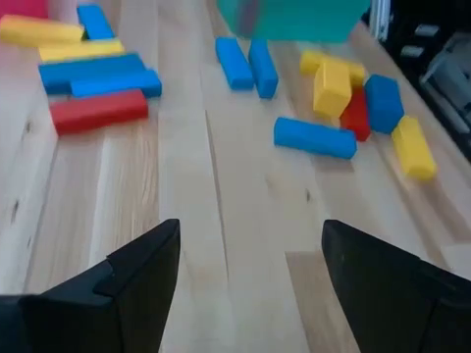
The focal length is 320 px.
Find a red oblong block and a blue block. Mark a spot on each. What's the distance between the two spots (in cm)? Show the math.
Red oblong block: pixel (354, 121), depth ≈ 31.2 cm
Blue block: pixel (233, 60), depth ≈ 33.8 cm
Difference in the image plane ≈ 13.8 cm
Depth difference = 33.8 − 31.2 = 2.6 cm
Total distance = √(difference in the image plane² + depth difference²) = √(13.8² + 2.6²) = 14.0 cm
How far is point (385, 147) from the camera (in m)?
0.320
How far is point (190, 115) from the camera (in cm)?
29.6
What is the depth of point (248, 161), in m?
0.274
